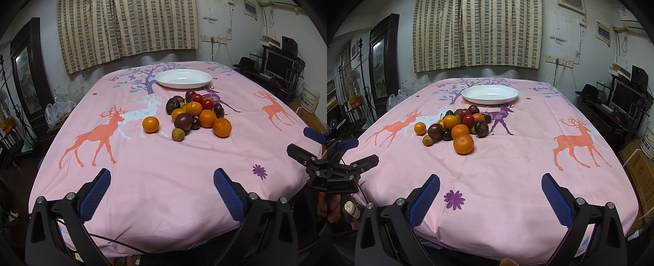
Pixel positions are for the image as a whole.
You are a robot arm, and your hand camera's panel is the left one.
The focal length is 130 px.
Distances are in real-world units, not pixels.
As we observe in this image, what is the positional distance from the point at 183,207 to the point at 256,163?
0.523ft

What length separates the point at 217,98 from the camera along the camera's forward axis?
0.39 m

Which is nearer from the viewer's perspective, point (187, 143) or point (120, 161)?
point (120, 161)

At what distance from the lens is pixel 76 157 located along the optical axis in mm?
252

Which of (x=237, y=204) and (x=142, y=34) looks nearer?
(x=237, y=204)

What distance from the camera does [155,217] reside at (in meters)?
0.14

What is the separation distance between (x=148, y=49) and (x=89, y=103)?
93.7 centimetres

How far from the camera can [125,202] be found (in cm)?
16.7

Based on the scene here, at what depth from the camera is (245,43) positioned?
1017mm

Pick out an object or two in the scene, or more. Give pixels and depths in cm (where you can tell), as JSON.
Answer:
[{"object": "empty white plate", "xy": [182, 78], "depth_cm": 56.4}, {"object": "dark cabinet", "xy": [27, 81]}]

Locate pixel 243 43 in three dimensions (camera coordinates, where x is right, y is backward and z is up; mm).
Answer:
(1036, -1022, 1153)

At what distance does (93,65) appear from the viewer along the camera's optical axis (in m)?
1.03

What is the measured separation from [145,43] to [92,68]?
0.61 metres

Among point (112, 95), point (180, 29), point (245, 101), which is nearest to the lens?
point (245, 101)

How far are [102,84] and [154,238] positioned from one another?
72.9 centimetres

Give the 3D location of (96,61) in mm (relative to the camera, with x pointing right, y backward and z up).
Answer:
(-665, -986, 739)

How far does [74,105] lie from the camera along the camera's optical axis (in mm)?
1007

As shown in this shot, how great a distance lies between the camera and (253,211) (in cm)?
4.7
